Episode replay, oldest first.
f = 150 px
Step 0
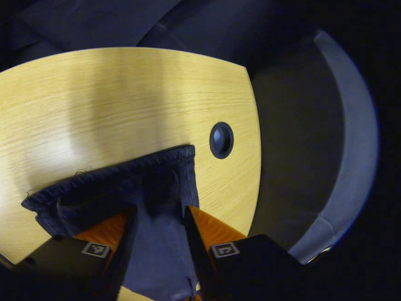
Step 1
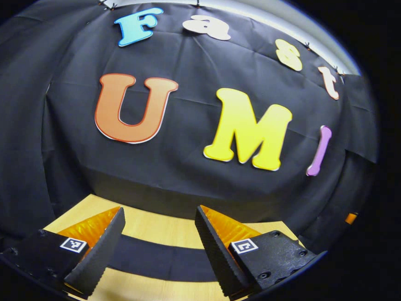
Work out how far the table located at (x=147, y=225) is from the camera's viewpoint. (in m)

0.504

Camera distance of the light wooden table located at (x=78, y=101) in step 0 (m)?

0.096

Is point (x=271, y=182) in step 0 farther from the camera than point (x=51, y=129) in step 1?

no

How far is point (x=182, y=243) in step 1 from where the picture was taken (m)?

0.452

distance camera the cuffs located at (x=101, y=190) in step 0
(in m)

0.111

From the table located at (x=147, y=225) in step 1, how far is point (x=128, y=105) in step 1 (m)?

0.544

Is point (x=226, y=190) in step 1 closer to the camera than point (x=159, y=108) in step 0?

no

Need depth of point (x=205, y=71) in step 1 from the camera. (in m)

0.479

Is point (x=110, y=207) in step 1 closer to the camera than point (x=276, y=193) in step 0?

no

